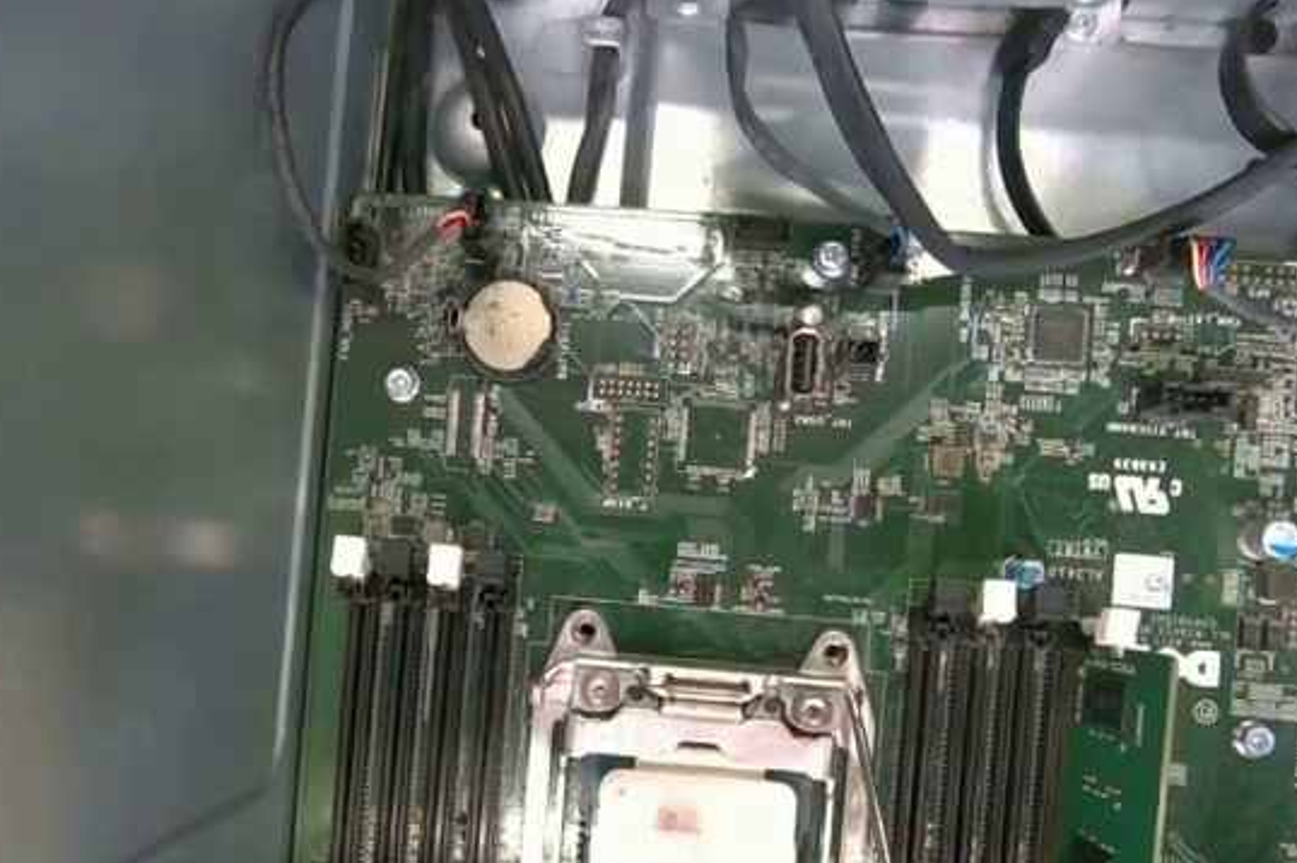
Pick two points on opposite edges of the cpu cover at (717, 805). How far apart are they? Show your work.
Actual span ≈ 7.9 cm
Endpoints: (524, 800), (881, 811)
Span in the image = √((881 − 524)² + (811 − 800)²) = 357 px
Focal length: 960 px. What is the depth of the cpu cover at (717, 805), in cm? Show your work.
Depth = focal length × actual span / span in the image = 960 × 7.9 / 357 = 21.2 cm
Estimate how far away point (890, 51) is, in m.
0.228
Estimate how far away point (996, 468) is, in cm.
21.2
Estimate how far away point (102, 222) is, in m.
0.133
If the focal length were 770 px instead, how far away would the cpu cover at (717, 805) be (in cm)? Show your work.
Depth = focal length × actual span / span in the image = 770 × 7.9 / 357 = 17.0 cm
